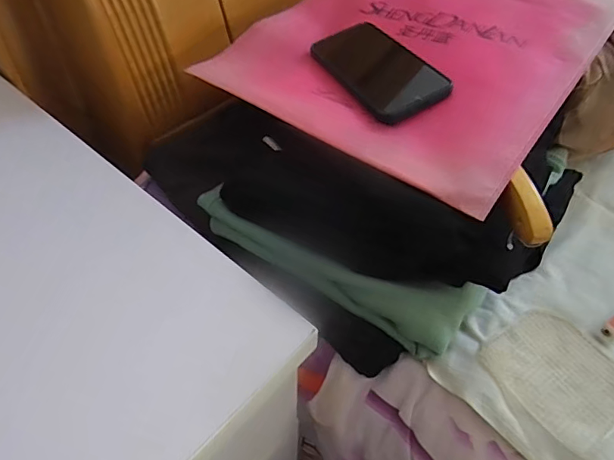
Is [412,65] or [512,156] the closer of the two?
[512,156]

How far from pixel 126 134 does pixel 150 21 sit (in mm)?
130

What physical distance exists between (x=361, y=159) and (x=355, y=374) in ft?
0.63

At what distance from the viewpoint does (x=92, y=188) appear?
1.585ft

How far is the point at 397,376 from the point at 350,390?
47 mm

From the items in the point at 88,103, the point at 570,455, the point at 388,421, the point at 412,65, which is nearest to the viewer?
the point at 570,455

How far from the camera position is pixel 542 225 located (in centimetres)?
33.9

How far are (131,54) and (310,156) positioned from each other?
245 mm

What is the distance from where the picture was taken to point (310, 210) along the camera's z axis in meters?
0.41

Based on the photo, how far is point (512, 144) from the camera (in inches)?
14.98

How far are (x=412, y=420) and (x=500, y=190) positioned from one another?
0.21 metres

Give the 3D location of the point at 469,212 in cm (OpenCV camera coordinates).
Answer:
(12.3, -1.3, 35.3)

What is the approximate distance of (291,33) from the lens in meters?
0.53

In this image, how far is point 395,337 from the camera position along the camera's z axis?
403mm

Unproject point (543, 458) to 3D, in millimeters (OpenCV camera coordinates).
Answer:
(181, 175, 358)

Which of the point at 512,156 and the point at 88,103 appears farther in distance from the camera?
the point at 88,103

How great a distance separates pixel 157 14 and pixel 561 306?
514 mm

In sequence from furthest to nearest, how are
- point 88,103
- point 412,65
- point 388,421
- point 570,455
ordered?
point 88,103 → point 412,65 → point 388,421 → point 570,455

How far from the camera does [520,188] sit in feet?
1.16

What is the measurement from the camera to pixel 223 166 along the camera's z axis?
463 millimetres

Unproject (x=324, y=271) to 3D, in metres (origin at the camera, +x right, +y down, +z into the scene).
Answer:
(0.016, 0.037, 0.418)

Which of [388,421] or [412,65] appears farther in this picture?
[412,65]

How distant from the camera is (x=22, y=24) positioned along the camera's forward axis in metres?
0.49
